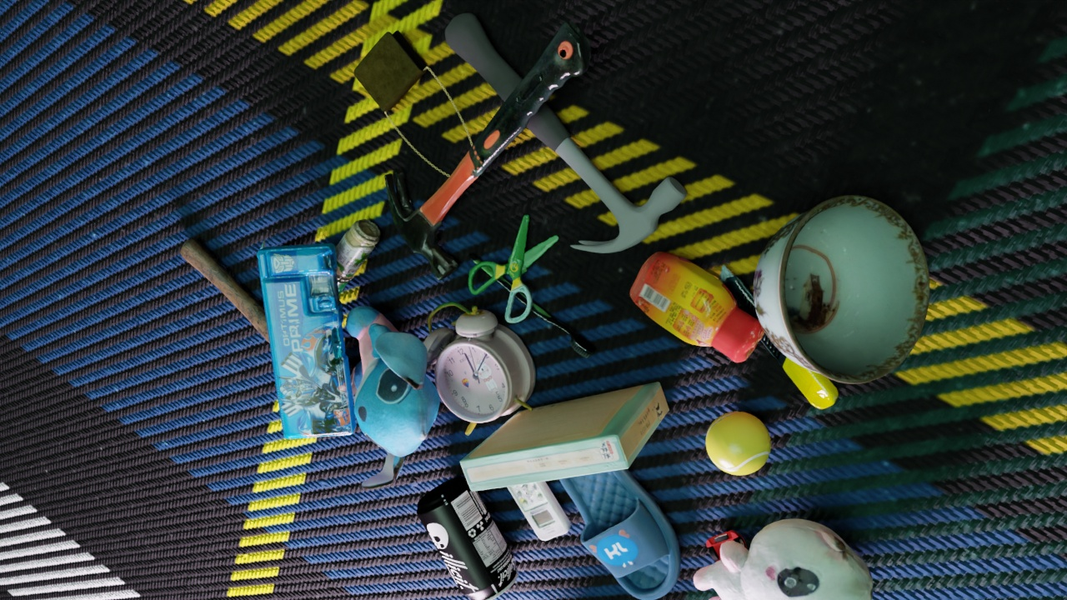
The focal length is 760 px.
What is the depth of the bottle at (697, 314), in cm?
76.9
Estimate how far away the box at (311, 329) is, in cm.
98.3
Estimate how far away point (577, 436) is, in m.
0.814
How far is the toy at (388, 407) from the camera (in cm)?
93.2
